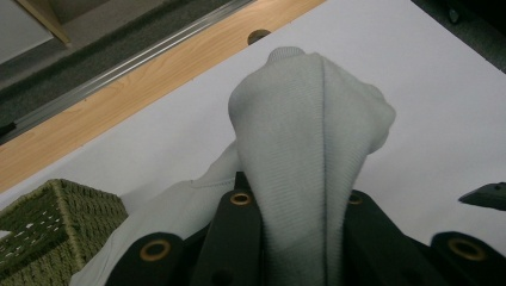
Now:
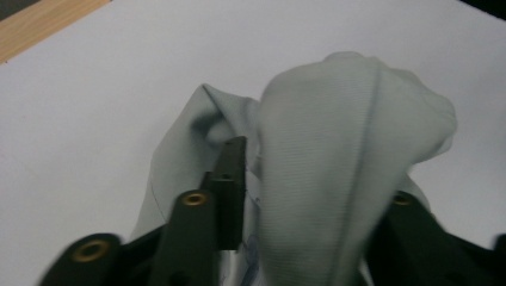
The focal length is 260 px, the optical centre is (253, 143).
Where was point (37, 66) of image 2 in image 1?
[210, 84]
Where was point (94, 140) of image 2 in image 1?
hidden
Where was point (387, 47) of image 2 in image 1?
[445, 106]
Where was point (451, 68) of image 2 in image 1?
[490, 130]
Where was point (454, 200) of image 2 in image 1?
[463, 218]
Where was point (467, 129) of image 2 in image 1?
[487, 176]
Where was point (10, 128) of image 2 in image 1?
[198, 123]
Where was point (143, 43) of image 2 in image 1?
hidden
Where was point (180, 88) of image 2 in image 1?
hidden
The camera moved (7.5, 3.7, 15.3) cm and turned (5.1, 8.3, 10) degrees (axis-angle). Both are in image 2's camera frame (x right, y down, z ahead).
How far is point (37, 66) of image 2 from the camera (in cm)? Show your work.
In image 1: (210, 84)
Lens distortion: small
Corrected for the turn = (210, 84) rotated by (-5.1, -8.3, -10) degrees = (163, 118)
Disparity in x = 163 - 37 = 126 px
Pixels from centre = 163 - 253 = -90 px
Depth = (focal length * move right - pixels from centre * move ahead) / disparity = (260 * 7.5 - (-90) * 15.3) / 126 = (1950 - (-1377)) / 126 = 3327 / 126 = 26.4 cm
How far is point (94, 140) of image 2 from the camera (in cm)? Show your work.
In image 1: hidden, so can't triangulate
Depth: about 22.4 cm
